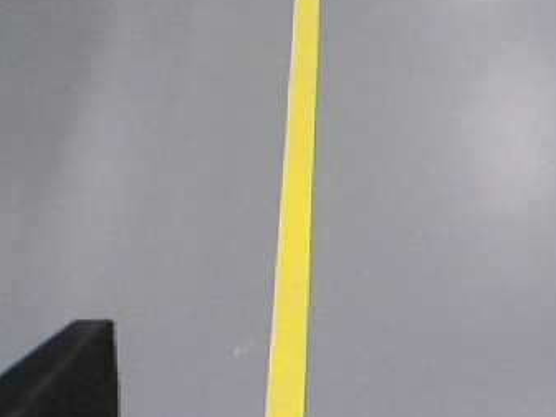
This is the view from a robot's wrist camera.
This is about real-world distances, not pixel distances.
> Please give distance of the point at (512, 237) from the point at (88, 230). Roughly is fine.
0.7 meters
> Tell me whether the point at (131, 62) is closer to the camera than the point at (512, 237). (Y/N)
N
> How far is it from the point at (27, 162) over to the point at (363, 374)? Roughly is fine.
0.8 meters
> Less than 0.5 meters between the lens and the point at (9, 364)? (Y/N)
N
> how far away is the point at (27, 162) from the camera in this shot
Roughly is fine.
1.6 meters
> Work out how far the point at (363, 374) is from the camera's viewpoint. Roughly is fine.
1.2 meters
